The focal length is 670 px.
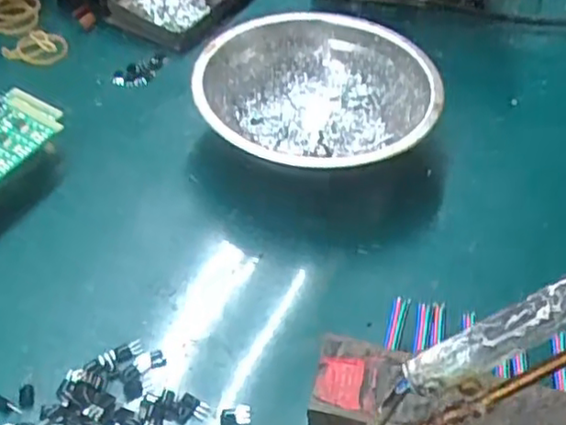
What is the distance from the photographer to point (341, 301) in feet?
0.990

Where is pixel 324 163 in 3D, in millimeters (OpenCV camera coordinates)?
(19, -22, 307)

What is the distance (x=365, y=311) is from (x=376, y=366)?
59 mm

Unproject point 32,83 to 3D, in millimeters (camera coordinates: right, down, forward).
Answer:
(-146, -75, 391)

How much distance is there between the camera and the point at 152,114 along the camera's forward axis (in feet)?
1.243

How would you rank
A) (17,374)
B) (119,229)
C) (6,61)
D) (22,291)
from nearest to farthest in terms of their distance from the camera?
1. (17,374)
2. (22,291)
3. (119,229)
4. (6,61)

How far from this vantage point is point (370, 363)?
0.242m

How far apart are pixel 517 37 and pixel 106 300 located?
12.88 inches

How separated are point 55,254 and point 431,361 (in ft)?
0.620

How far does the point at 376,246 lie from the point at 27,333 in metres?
0.162

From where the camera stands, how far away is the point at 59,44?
1.392 feet

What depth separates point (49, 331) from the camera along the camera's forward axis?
284mm

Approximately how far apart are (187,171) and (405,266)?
12.3 cm

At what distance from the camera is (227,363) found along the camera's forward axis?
0.278 m

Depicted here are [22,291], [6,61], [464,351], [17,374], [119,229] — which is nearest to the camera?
[464,351]

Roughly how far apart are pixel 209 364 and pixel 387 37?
21.3 cm

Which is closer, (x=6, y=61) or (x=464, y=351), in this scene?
(x=464, y=351)

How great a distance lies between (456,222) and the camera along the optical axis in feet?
1.143

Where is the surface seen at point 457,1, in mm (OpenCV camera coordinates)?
(119, -144, 462)

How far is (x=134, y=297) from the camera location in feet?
0.984

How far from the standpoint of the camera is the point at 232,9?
46.5 cm

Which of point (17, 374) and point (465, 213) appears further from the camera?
point (465, 213)
